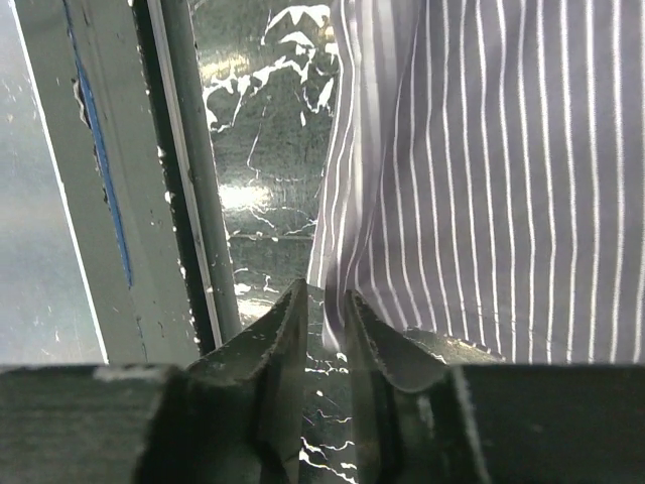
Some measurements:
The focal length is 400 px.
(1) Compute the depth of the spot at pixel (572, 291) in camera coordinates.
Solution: approximately 14.9 cm
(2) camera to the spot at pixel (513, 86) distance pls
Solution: approximately 14.0 cm
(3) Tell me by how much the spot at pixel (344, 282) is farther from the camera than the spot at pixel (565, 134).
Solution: approximately 4.7 cm
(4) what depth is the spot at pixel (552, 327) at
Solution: approximately 15.6 cm
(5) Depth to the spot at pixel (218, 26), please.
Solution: approximately 19.9 cm
